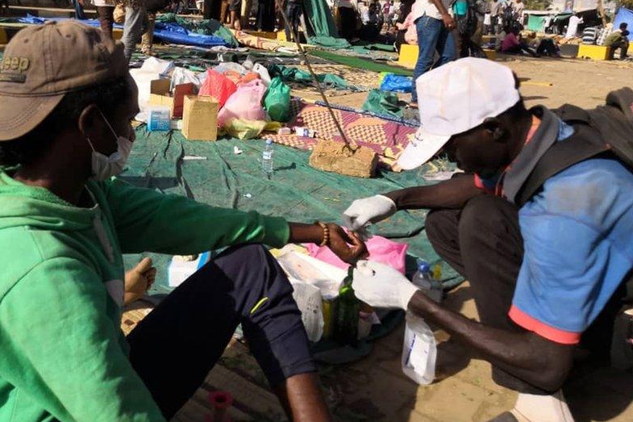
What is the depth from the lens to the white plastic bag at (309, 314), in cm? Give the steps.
Edges: (293, 278), (315, 342)
Real span parallel to the image plane ≈ 29.0 cm
Span in the image = √((315 − 293)² + (342 − 278)²) = 68 px
Focal length ≈ 610 px
Depth = focal length × real span ÷ span in the image = 610 × 29.0 ÷ 68 = 260.1 cm
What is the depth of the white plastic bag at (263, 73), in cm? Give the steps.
Edges: (255, 63), (270, 83)
Real span parallel to the image plane ≈ 29.1 cm
Span in the image = √((270 − 255)² + (83 − 63)²) = 25 px
Depth = focal length × real span ÷ span in the image = 610 × 29.1 ÷ 25 = 710.0 cm
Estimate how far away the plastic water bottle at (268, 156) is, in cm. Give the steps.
Edges: (267, 139), (267, 178)
Real span parallel to the image plane ≈ 33.4 cm
Span in the image = 178 − 139 = 39 px
Depth = focal length × real span ÷ span in the image = 610 × 33.4 ÷ 39 = 522.4 cm
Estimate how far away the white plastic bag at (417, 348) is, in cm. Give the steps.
Edges: (422, 319), (417, 383)
Real span parallel to the image plane ≈ 26.0 cm
Span in the image = √((422 − 417)² + (383 − 319)²) = 64 px
Depth = focal length × real span ÷ span in the image = 610 × 26.0 ÷ 64 = 247.8 cm
